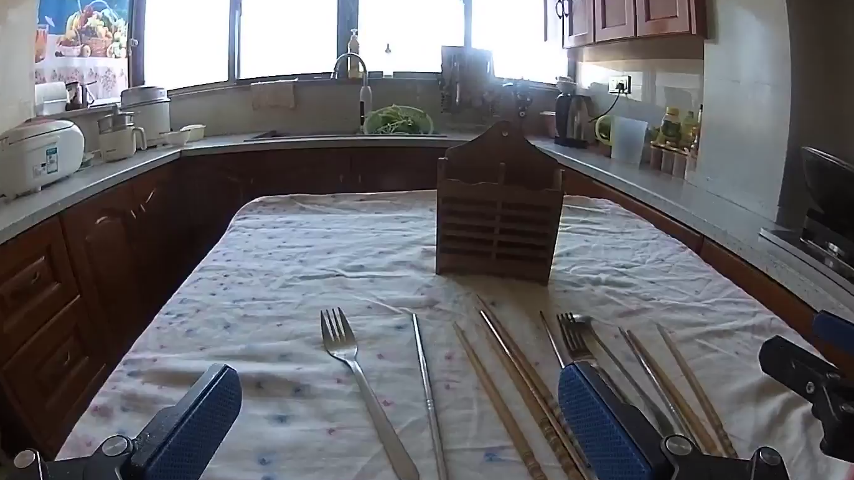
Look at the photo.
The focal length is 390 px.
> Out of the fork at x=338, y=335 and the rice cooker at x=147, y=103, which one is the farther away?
The rice cooker
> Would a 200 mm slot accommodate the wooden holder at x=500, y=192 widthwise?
Yes
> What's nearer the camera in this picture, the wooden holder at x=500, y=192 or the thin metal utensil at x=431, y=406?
The thin metal utensil
